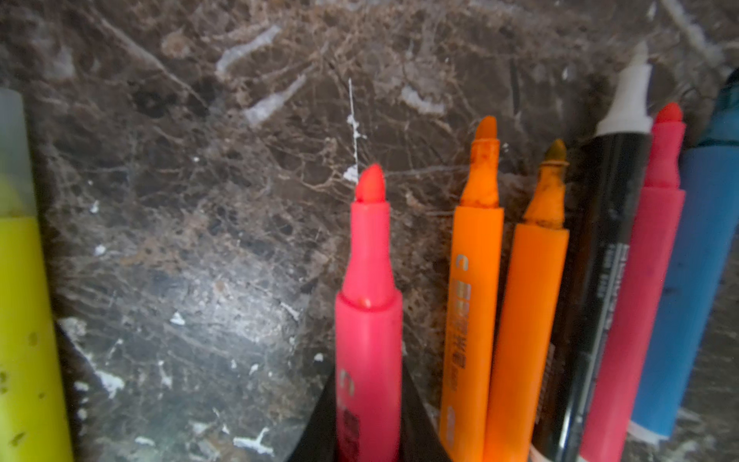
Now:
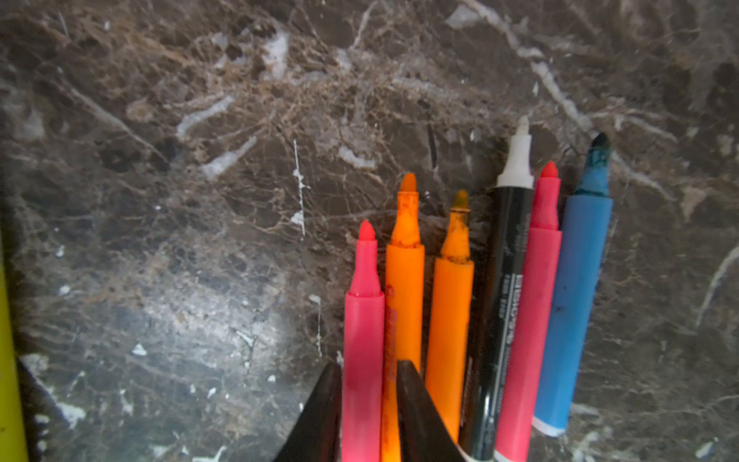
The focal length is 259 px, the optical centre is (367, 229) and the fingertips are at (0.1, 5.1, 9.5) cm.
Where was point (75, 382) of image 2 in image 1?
[113, 349]
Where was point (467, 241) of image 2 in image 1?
[562, 202]
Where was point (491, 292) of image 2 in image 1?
[586, 267]
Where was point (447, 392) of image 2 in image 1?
[523, 382]
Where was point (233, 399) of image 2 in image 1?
[276, 378]
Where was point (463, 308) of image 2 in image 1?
[552, 283]
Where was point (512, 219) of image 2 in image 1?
[620, 174]
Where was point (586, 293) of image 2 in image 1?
[710, 272]
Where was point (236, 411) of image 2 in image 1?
[279, 391]
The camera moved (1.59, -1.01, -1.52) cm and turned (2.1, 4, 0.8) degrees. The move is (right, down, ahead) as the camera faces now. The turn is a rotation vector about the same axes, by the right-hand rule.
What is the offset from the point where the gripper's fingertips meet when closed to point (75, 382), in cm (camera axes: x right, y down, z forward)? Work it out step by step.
Match in image 1: (113, 349)
Lens distortion: small
Without the rotation = (113, 349) rotated by (-2.1, -4, -0.8) degrees = (71, 375)
Shift in y = 375 - 382 = -7 px, too small to triangulate
Depth by eye ≈ 9.9 cm
Right of the camera ≈ -11.3 cm
Down from the camera ≈ 5.5 cm
Offset = (right, down, depth) - fingertips = (-11.3, 5.5, 9.9) - (0.1, 5.1, 9.5) = (-11.4, 0.4, 0.4) cm
Between the fingers? no
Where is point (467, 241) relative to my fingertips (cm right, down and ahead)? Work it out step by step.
Match in image 1: (562, 202)
Lens distortion: small
Without the rotation = (562, 202) rotated by (-2.1, -4, -0.8) degrees = (534, 210)
Shift in x = 534 - 467 = 67 px
Pixels from centre = 534 - 367 = 167 px
Depth = (focal length × move right - pixels from centre × move ahead) / shift = (259 × 1.59 - 167 × (-1.52)) / 67 = (411.81 - (-253.84)) / 67 = 665.65 / 67 = 9.9 cm
Right of the camera = (x - centre x) × depth / focal length = (467 - 367) × 9.9 / 259 = 3.8 cm
Down from the camera = (y - centre y) × depth / focal length = (241 - 229) × 9.9 / 259 = 0.5 cm
Offset = (right, down, depth) - fingertips = (3.8, 0.5, 9.9) - (0.1, 5.1, 9.5) = (3.7, -4.6, 0.4) cm
Between the fingers? no
